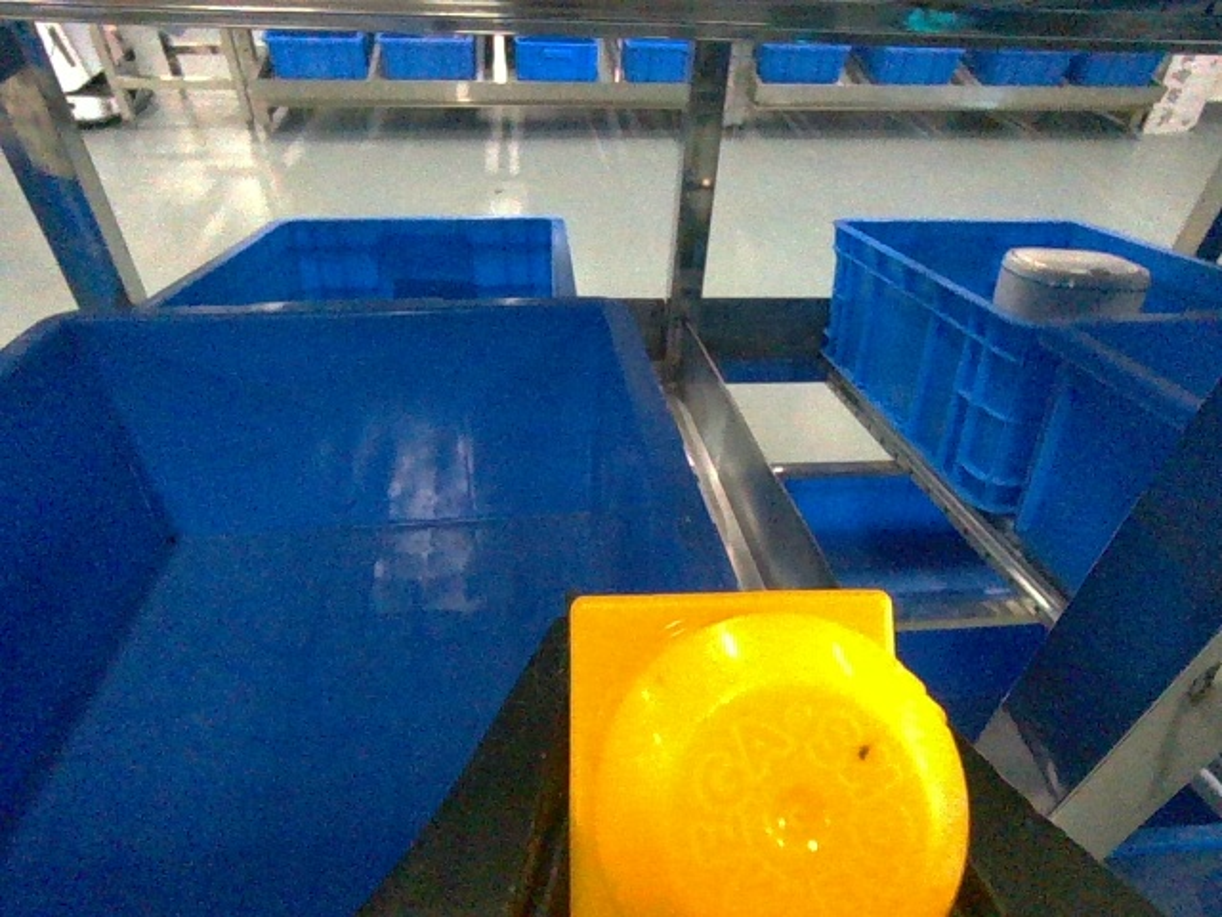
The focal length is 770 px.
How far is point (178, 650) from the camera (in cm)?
46.9
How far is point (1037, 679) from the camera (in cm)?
23.9
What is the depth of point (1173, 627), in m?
0.193
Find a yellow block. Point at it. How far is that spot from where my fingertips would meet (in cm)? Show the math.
Where the fingertips would meet: pixel (692, 651), depth ≈ 10.0 cm
Yellow block: pixel (764, 765), depth ≈ 6.0 cm
Ahead = object depth - fingertip depth = 6.0 - 10.0 = -4.0 cm
Right of the fingertips ≈ 0.2 cm
Down from the fingertips ≈ 0.0 cm
Distance = √(ahead² + right² + down²) = √((-4.0)² + 0.2² + 0.0²) = 4.0 cm
